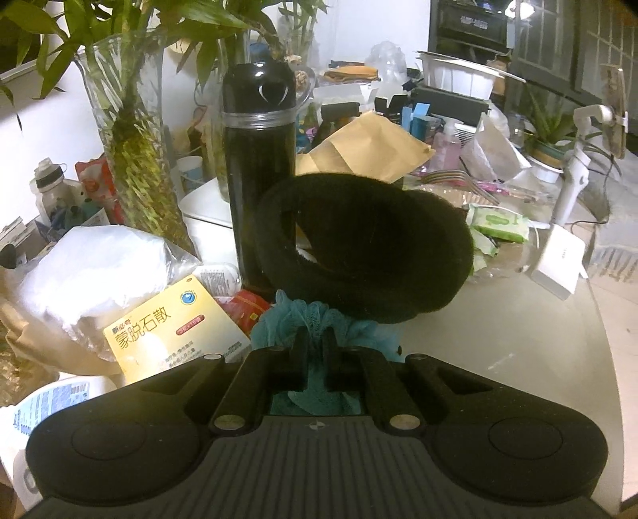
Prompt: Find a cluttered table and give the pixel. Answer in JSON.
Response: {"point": [499, 339]}

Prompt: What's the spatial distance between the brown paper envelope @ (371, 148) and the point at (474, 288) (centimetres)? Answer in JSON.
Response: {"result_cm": 22.2}

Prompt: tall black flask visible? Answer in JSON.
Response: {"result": true}

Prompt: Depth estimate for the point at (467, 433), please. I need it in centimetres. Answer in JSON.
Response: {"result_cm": 4.7}

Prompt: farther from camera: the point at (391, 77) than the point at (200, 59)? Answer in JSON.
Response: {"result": true}

